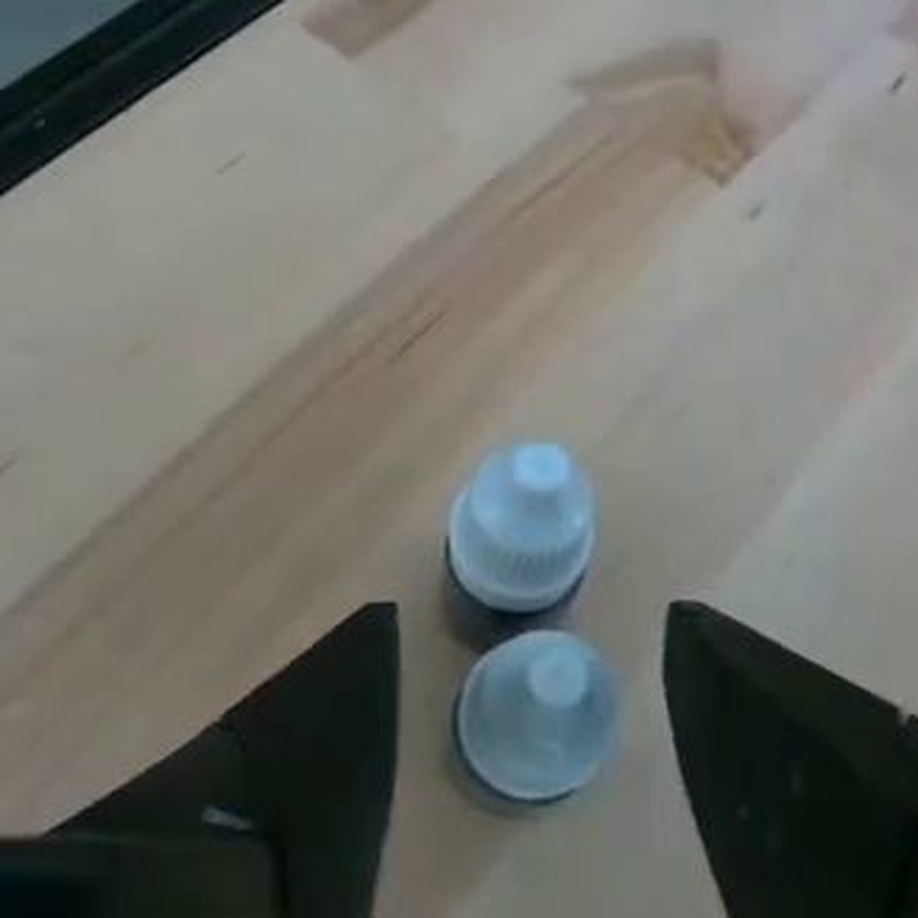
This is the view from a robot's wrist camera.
**Question:** Give me the depth of the white cap at (520,512). Answer in m. Round it.
**Answer:** 0.10 m

